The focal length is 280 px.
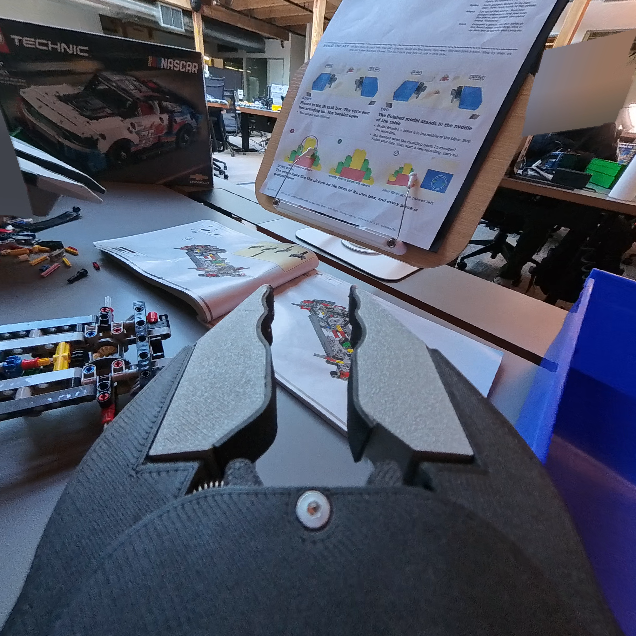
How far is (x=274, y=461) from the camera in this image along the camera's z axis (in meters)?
0.19

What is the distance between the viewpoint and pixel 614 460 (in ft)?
0.75

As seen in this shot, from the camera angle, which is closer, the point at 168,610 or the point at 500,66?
the point at 168,610

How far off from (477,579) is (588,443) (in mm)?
285

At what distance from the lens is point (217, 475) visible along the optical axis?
6.5cm

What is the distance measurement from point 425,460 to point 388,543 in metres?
0.02

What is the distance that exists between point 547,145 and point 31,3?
828.6 centimetres

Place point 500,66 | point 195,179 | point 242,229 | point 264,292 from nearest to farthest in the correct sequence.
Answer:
point 264,292 → point 500,66 → point 242,229 → point 195,179

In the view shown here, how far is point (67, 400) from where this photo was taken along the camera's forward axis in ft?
0.55

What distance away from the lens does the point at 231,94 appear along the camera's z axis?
13.514ft

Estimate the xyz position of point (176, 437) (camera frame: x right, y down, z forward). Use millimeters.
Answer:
(-33, 28, 65)

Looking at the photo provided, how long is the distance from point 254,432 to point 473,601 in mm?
49

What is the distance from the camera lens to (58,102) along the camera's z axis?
21.92 inches

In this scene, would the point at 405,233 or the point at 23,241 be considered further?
the point at 23,241

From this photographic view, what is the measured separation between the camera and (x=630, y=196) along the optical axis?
43.12 inches

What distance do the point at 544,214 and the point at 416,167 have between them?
1318 millimetres

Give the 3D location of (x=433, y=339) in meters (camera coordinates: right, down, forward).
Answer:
(0.126, 0.023, 0.317)

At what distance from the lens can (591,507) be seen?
19.7 centimetres

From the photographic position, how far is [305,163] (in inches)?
16.63

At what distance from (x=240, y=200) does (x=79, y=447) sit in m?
0.61

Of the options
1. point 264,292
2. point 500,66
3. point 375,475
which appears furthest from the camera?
point 500,66

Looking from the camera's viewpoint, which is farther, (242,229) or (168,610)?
(242,229)

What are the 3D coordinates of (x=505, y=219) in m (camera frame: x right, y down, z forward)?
(1.257, -0.670, 1.933)
